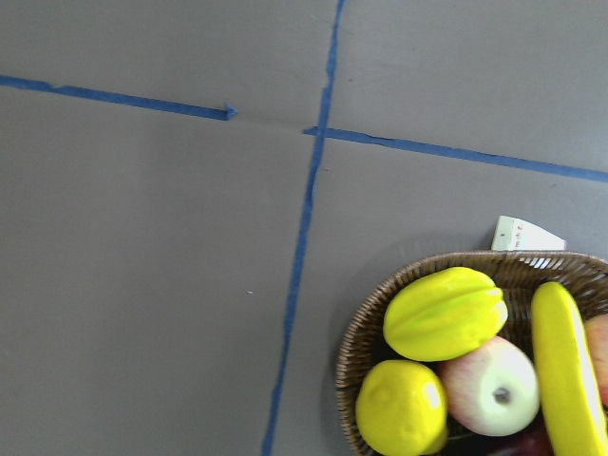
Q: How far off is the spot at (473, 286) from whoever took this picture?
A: Measured from the camera, the spot at (473, 286) is 0.366 m away.
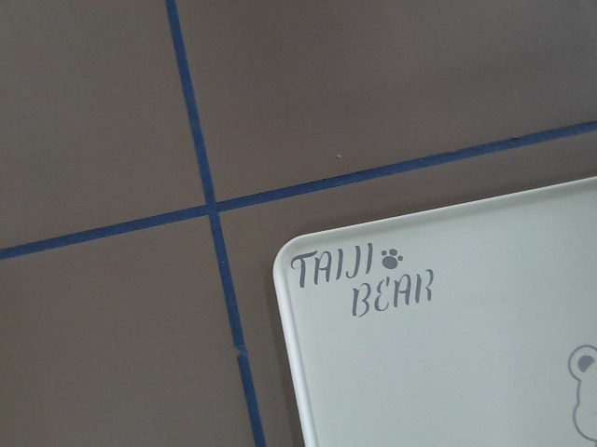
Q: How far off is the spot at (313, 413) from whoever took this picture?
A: Measured from the camera, the spot at (313, 413) is 0.401 m away.
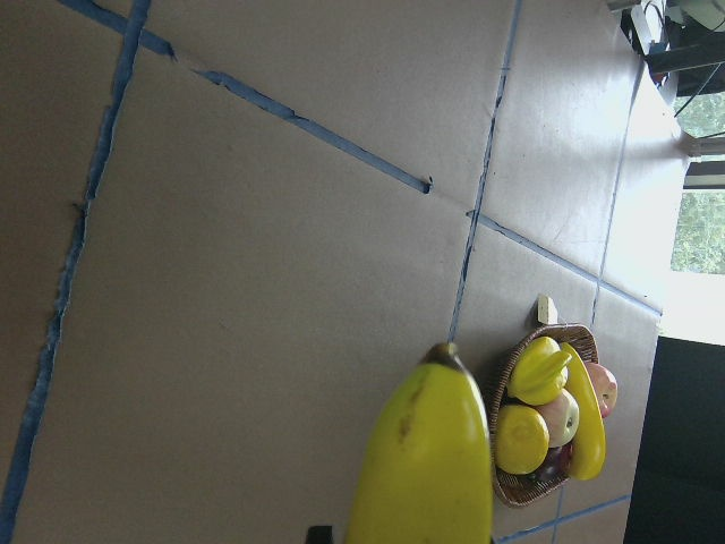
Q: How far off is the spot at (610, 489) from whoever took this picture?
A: Measured from the camera, the spot at (610, 489) is 1.028 m away.
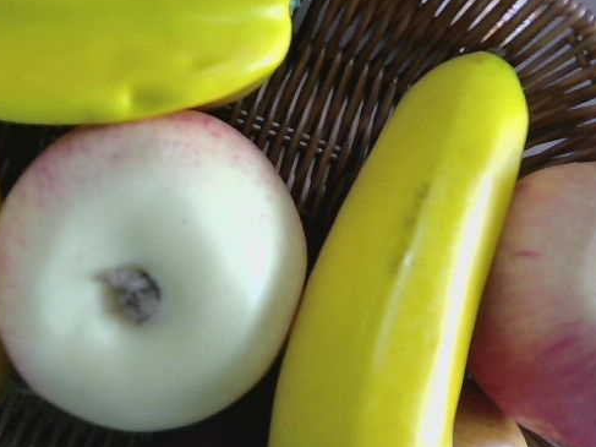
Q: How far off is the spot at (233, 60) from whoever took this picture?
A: Measured from the camera, the spot at (233, 60) is 0.131 m away.
